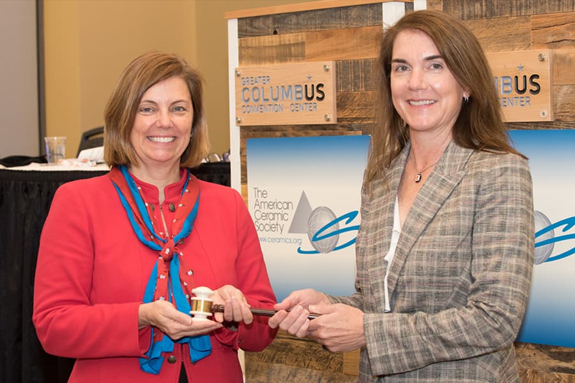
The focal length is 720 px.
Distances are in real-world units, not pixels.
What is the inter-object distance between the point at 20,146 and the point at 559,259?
506 centimetres

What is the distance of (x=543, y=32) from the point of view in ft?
7.48

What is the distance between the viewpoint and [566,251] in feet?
7.35

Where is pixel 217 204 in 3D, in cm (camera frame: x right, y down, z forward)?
(-21, 4, 212)

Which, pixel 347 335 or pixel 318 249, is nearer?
pixel 347 335

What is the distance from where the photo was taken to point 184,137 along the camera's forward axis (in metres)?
2.08

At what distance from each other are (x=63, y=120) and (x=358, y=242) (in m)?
4.86

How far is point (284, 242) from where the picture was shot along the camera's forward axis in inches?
108

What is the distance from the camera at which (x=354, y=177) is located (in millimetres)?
2621

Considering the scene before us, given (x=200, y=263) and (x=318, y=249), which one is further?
(x=318, y=249)

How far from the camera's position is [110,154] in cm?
204

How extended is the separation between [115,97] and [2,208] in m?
1.83

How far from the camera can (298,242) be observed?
2723 mm

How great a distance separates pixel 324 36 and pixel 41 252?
1.32 meters

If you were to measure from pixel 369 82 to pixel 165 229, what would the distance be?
1.00m

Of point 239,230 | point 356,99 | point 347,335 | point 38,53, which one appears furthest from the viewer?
point 38,53

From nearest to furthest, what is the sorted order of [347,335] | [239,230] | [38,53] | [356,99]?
[347,335], [239,230], [356,99], [38,53]

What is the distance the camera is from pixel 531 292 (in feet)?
7.56

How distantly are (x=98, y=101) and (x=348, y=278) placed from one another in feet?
13.9

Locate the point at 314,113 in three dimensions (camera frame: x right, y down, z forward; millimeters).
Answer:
(98, -289, 2664)

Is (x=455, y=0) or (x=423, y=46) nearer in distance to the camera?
(x=423, y=46)

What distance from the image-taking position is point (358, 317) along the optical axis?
1.74m

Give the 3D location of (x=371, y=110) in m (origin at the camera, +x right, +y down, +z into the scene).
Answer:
(0.30, -0.29, 2.59)
